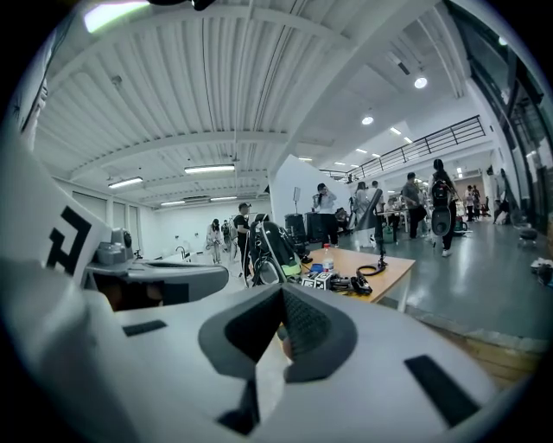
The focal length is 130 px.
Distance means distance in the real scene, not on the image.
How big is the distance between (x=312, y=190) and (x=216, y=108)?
11.903ft

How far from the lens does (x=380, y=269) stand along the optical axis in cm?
67.8

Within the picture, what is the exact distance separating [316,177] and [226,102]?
145.09 inches

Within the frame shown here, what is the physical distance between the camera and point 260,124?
2.02 meters

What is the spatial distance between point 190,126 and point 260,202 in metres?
3.53

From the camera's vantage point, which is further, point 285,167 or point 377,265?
point 285,167

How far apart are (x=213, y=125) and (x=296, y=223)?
10.385 ft

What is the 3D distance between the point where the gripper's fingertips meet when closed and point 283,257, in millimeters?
628

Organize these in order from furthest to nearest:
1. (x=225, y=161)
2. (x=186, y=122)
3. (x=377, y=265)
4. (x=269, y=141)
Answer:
1. (x=225, y=161)
2. (x=269, y=141)
3. (x=186, y=122)
4. (x=377, y=265)

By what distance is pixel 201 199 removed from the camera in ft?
15.24

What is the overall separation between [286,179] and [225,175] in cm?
190.8

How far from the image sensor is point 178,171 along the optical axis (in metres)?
3.04

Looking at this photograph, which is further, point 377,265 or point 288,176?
point 288,176

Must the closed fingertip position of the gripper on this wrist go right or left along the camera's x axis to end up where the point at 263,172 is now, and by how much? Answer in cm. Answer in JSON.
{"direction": "left", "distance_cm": 51.9}

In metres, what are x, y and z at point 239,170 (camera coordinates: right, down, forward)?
(-1.208, -1.500, 3.739)

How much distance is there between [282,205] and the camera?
3988 mm

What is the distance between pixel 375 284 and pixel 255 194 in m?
4.74

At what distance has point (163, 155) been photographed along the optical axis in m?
2.18

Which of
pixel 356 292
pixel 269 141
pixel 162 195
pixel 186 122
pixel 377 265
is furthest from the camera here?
pixel 162 195

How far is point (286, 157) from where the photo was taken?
2968 mm

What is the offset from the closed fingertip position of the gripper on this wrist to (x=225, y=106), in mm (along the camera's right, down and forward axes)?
(-796, -1713, 1383)

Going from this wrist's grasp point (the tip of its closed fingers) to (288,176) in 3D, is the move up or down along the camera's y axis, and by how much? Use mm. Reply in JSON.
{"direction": "up", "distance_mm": 1418}

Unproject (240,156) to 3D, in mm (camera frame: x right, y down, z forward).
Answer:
(-966, -1571, 2990)

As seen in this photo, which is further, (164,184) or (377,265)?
(164,184)

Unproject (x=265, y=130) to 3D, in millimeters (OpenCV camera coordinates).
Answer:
(-263, -1700, 2202)

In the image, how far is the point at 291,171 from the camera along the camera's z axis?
4.12 m

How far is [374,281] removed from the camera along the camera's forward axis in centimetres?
58.6
